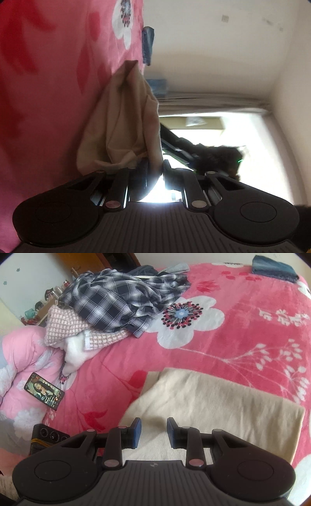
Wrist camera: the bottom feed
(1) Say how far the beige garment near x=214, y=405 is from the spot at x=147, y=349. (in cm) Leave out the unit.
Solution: 23.6
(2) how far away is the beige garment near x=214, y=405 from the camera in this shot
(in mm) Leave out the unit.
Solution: 184
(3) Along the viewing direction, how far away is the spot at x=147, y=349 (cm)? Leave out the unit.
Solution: 36.2
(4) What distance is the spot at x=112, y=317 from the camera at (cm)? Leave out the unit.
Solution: 36.0
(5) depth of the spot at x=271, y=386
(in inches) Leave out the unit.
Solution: 7.4
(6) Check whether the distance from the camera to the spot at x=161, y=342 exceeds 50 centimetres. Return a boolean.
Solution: false
